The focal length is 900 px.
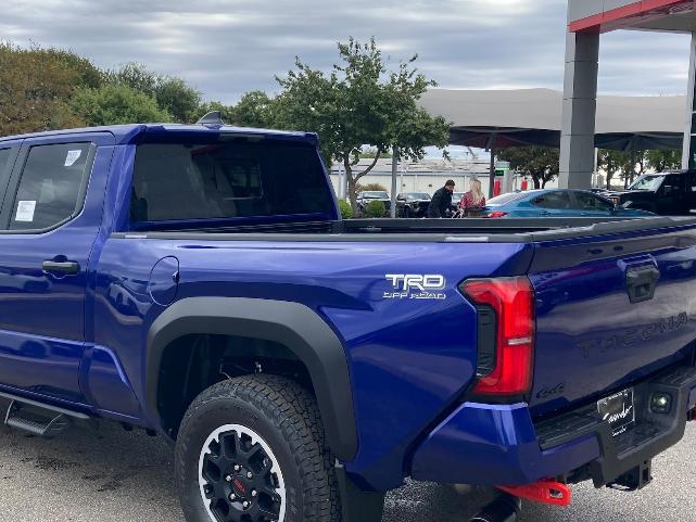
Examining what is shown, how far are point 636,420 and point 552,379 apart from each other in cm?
85

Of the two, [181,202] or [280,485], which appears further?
[181,202]

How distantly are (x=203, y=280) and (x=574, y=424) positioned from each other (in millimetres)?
1527

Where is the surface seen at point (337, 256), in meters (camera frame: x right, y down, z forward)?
(-0.04, -0.02, 3.28)

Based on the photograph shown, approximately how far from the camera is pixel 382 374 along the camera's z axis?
10.3 feet

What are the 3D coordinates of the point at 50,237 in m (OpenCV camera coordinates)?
(-1.46, -0.12, 4.32)

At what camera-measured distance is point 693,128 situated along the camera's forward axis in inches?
1214

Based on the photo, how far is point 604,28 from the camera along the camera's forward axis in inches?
1124

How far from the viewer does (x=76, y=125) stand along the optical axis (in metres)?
49.4

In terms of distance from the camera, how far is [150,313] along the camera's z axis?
150 inches

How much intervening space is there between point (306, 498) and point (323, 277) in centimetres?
83

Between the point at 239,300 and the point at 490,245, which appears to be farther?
the point at 239,300

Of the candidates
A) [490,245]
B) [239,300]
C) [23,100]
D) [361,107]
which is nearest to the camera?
[490,245]

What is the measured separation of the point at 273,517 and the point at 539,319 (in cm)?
134

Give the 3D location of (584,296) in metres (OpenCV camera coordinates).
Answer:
(0.82, 0.13, 3.19)

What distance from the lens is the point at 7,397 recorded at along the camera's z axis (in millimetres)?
4680

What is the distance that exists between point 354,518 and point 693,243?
1946 millimetres

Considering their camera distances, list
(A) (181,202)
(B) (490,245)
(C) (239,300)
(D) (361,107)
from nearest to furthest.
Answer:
(B) (490,245)
(C) (239,300)
(A) (181,202)
(D) (361,107)

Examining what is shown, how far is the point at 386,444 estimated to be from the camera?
126 inches

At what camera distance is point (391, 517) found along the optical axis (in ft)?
14.4

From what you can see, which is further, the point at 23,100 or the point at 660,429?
the point at 23,100

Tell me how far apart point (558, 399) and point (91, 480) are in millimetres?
2805

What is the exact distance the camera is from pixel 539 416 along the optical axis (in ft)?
10.3
